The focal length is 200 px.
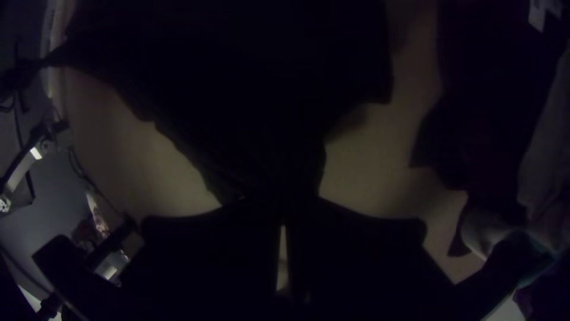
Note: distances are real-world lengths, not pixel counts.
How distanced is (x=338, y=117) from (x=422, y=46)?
0.084 meters

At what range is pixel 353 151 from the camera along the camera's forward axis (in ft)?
0.494

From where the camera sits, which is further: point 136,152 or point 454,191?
point 136,152

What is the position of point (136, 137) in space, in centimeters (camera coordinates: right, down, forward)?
(-19.4, 0.2, 21.4)

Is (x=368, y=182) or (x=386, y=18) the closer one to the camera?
(x=386, y=18)

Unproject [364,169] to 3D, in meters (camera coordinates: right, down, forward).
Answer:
(0.063, 0.027, 0.153)

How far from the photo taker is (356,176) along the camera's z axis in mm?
157

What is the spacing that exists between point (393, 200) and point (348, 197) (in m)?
0.042

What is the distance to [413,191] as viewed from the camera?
0.486 ft

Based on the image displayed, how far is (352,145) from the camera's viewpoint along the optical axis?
0.491ft

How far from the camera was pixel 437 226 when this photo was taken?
152 mm

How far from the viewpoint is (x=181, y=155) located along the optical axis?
198mm

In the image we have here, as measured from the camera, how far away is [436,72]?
0.371 ft

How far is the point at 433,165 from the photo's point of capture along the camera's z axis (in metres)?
0.132

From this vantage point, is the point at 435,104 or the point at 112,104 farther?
the point at 112,104

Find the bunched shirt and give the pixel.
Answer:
(249,107)

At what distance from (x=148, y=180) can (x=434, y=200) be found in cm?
34.6

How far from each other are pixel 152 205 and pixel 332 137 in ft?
0.967
